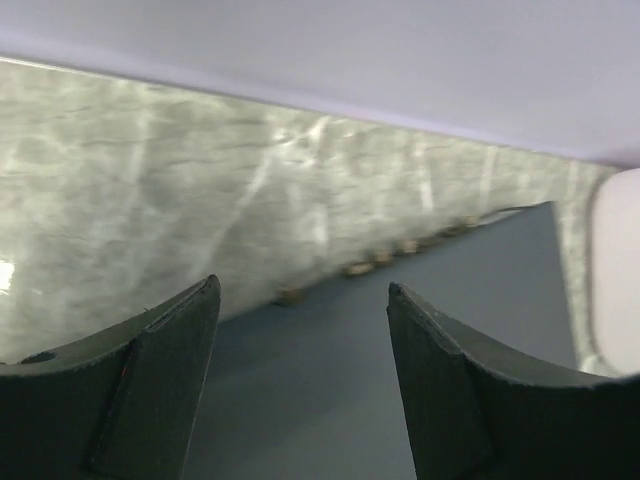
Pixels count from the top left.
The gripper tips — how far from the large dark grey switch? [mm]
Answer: approximately 69 millimeters
